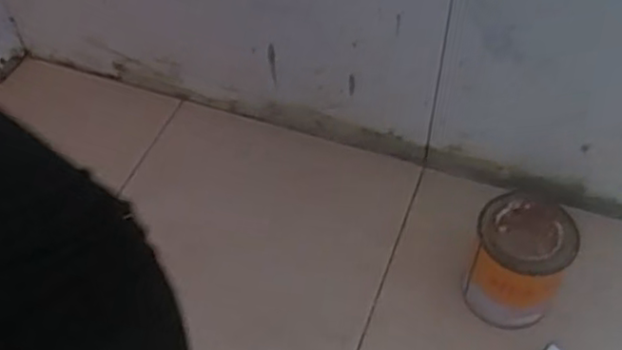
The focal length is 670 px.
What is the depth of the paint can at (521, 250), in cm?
58.1
